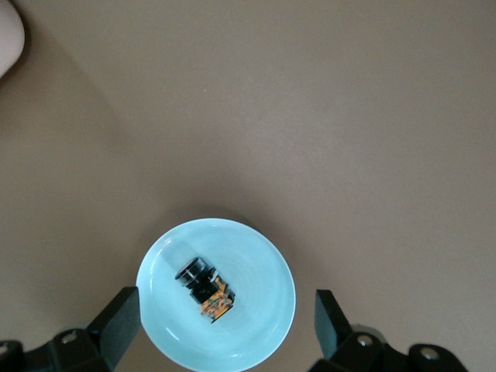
approach-axis distance from the gripper tips to the blue plate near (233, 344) (mm) = 176
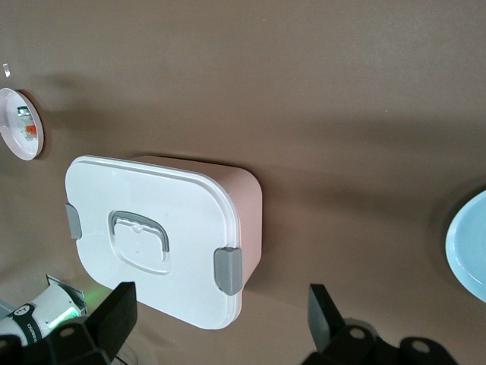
approach-axis distance from the gripper tips to the blue plate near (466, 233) (mm) = 202
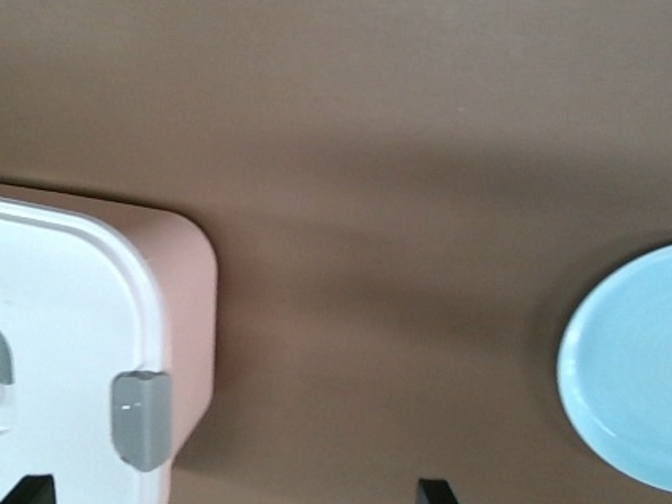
approach-axis distance from the gripper tips to the blue plate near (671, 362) (mm) = 243
